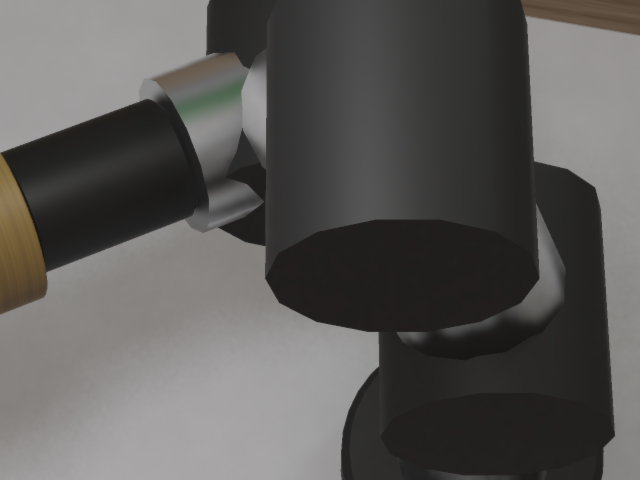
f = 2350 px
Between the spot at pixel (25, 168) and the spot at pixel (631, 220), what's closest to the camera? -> The spot at pixel (25, 168).
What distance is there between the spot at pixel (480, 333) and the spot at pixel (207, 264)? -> 32.2 cm.
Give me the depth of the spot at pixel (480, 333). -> 92.1 cm.
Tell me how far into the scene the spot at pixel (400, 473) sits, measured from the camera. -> 113.1 cm.
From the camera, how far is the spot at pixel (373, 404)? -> 114.7 cm.
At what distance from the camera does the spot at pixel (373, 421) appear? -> 114.3 cm.
